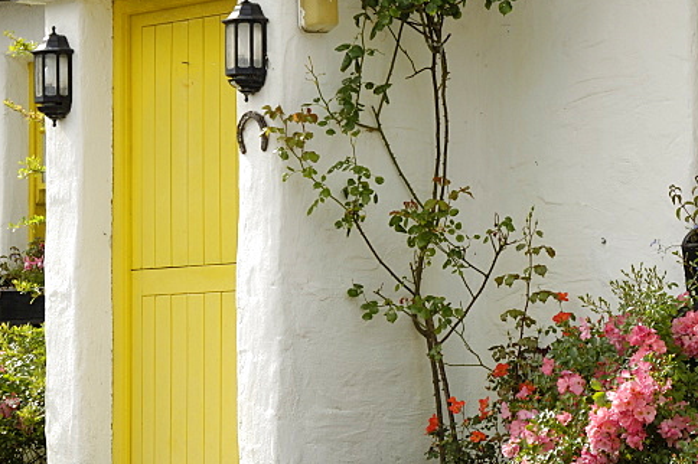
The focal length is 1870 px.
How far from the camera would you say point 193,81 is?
7.99 meters

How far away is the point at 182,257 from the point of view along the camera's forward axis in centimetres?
803

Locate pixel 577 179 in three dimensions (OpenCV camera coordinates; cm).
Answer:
(91, -21, 742)

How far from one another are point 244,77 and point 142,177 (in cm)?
97

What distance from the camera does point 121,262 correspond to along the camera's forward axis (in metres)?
8.16

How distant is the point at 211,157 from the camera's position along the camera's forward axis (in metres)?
7.92

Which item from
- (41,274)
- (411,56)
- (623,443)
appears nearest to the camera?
(623,443)

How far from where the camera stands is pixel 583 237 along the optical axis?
7391mm

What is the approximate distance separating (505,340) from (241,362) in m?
1.07

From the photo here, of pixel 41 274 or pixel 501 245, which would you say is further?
pixel 41 274

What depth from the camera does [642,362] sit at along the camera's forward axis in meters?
6.48

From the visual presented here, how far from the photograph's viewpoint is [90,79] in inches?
318

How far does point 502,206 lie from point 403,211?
0.45m

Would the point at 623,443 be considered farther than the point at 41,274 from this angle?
No

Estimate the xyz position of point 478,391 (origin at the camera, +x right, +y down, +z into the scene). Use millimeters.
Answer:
(526, 649, 7623)

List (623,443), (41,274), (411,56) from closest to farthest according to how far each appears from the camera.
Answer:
1. (623,443)
2. (411,56)
3. (41,274)

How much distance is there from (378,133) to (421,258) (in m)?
0.54

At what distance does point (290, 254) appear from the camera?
7.43m

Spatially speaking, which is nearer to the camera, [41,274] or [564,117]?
[564,117]

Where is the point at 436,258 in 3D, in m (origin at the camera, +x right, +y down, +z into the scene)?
(0.36, 0.11, 7.71)

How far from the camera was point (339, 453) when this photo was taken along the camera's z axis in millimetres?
7438

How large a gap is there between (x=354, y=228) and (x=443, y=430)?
0.89m

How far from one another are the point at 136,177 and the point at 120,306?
56 centimetres
